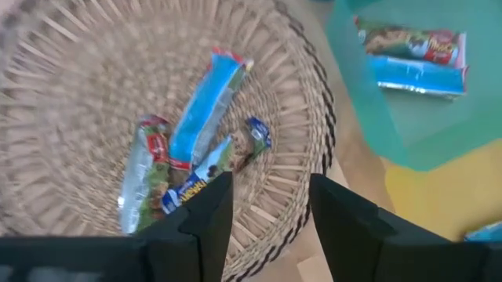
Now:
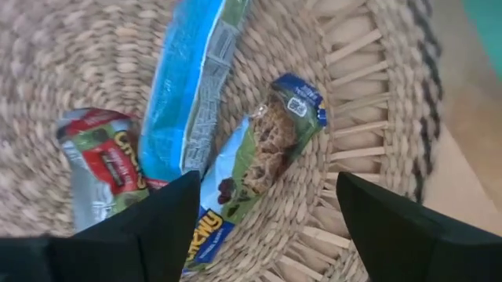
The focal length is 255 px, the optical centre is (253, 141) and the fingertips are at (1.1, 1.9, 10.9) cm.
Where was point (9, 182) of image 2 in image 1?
[88, 146]
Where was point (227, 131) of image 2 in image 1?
[217, 141]
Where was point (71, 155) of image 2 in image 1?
[141, 137]
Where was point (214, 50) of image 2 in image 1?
[221, 99]
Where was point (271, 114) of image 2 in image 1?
[242, 136]
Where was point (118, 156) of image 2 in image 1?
[160, 141]
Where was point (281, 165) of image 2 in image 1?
[243, 163]
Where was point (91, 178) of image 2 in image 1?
[142, 151]
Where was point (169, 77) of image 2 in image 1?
[195, 108]
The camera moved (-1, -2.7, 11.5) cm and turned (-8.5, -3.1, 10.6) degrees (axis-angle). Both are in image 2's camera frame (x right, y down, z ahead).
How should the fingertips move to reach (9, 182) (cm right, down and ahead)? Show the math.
In image 1: (88, 146)
Lens distortion: small
Corrected for the turn = (88, 146) rotated by (8.5, 3.1, -10.6) degrees = (107, 137)
Parallax in x = 107 − 9 = 98 px
Pixels from centre = 107 − 253 = -146 px
Depth = (focal length × move right − pixels from centre × move ahead) / parallax = (255 × (-1) − (-146) × 11.5) / 98 = (-255 − (-1679)) / 98 = 1424 / 98 = 14.5 cm
Right of the camera ≈ -14.1 cm
Down from the camera ≈ 2.4 cm
From the fingertips = (right, down, depth) − fingertips = (-14.1, 2.4, 14.5) − (1.1, 1.9, 10.9) = (-15.2, 0.5, 3.6) cm
Would the fingertips close on that exact spot? no
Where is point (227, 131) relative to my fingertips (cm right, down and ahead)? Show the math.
In image 1: (217, 141)
Lens distortion: small
Corrected for the turn = (217, 141) rotated by (8.5, 3.1, -10.6) degrees = (228, 109)
Parallax in y = 109 − 131 = -22 px
Pixels from centre = 109 − 141 = -32 px
Depth = (focal length × move down − pixels from centre × move ahead) / parallax = (255 × (-2.7) − (-32) × 11.5) / (-22) = (-688.5 − (-368)) / (-22) = -320.5 / (-22) = 14.6 cm
Right of the camera = (x − centre x) × depth / focal length = (227 − 253) × 14.6 / 255 = -1.5 cm
Down from the camera = (y − centre y) × depth / focal length = (131 − 141) × 14.6 / 255 = -0.6 cm
From the fingertips = (right, down, depth) − fingertips = (-1.5, -0.6, 14.6) − (1.1, 1.9, 10.9) = (-2.6, -2.5, 3.7) cm
Would the fingertips close on that exact spot? no
